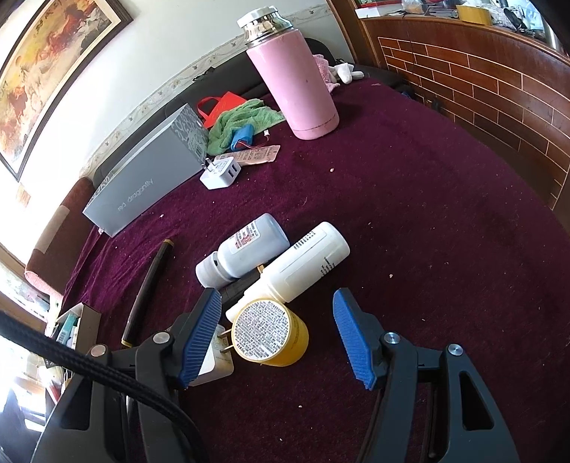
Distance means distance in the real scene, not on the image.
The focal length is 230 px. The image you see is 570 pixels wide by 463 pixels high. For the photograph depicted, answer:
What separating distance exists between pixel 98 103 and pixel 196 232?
170.9 cm

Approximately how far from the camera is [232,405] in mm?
124

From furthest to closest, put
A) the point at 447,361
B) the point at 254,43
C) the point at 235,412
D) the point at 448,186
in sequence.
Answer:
the point at 254,43, the point at 448,186, the point at 235,412, the point at 447,361

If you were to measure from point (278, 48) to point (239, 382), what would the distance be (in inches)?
11.86

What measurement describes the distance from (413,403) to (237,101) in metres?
1.11

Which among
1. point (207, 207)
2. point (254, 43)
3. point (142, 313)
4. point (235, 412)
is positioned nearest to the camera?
point (235, 412)

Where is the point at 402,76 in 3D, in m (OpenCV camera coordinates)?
(0.546, -0.709, 0.774)

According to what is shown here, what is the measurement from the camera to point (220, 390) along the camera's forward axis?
0.14 metres

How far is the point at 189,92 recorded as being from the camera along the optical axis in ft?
3.64

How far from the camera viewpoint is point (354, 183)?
0.20 meters

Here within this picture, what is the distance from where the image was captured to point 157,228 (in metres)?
0.32

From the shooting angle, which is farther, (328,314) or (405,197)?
(405,197)

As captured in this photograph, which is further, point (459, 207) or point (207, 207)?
point (207, 207)

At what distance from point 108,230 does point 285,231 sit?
42.1 cm

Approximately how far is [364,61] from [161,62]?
50.00 inches

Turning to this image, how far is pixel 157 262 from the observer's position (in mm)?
245

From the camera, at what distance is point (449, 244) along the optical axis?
0.13 m

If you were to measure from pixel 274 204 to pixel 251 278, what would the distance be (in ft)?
0.30

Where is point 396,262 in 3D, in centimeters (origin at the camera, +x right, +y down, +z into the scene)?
(7.5, 2.1, 14.2)

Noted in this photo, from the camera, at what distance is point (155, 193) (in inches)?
14.33

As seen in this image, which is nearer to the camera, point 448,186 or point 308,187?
point 448,186

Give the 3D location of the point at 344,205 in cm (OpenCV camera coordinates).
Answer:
(5.1, -2.3, 19.2)

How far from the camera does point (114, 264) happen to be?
0.33 metres
